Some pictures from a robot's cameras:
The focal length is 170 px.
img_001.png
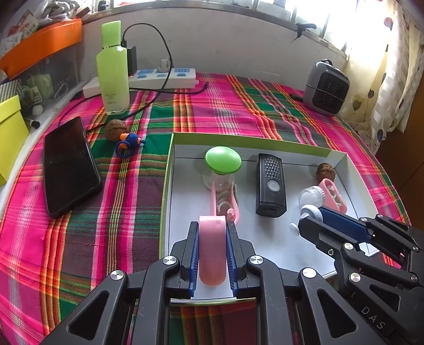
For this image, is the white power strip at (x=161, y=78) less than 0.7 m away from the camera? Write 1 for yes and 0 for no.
1
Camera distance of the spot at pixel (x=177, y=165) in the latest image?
0.18 m.
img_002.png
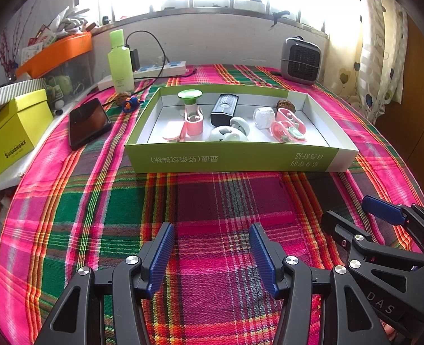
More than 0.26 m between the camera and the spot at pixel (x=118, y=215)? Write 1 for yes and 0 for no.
0
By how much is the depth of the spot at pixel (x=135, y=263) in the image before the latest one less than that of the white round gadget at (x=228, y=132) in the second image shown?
0.05 m.
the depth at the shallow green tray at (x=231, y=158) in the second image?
0.15 m.
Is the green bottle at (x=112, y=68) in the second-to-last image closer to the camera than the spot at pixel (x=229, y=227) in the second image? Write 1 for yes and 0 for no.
0
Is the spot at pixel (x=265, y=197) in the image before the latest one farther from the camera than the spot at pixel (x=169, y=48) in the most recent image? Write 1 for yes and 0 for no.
0
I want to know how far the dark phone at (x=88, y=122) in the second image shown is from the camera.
0.23 m.
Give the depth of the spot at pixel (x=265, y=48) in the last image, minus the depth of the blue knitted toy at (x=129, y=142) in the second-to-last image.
0.34 m.
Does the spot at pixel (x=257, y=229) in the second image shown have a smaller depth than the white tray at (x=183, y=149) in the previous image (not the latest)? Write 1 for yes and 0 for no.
1
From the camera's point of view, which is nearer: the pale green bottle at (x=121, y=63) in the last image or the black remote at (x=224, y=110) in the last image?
The black remote.
